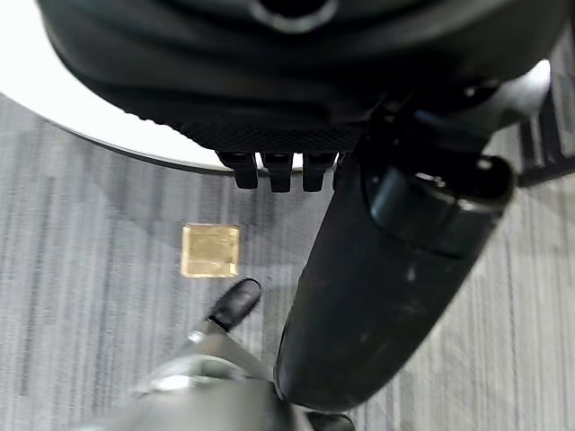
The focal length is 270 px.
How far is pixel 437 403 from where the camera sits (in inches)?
24.84

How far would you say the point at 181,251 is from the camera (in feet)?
1.99

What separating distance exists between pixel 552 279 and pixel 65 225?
117.1 cm

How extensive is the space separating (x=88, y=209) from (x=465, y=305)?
899 mm

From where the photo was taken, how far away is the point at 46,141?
23.98 inches

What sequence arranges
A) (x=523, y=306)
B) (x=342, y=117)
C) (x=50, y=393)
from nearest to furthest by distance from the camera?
(x=342, y=117), (x=50, y=393), (x=523, y=306)

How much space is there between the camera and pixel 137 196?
61.4 cm

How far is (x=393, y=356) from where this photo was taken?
63 millimetres

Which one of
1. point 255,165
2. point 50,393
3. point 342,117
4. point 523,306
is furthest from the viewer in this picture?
point 523,306

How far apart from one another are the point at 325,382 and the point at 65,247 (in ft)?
2.39

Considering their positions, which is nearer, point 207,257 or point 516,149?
point 207,257

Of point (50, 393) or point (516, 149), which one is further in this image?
point (516, 149)

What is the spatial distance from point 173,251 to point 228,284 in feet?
0.46

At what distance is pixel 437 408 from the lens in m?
0.63

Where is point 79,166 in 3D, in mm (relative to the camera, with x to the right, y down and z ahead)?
(-494, -132, 610)

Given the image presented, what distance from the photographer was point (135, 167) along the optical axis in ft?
2.04

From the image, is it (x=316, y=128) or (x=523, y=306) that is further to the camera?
(x=523, y=306)

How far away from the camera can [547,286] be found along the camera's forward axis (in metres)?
0.69

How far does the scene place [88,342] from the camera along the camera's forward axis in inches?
22.53

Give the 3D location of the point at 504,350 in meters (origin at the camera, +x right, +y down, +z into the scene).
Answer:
(0.492, 0.302, 0.660)

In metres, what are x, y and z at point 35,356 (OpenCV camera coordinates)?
(-0.551, 0.272, 0.560)

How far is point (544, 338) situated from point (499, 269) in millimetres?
199

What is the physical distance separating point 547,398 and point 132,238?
3.443ft
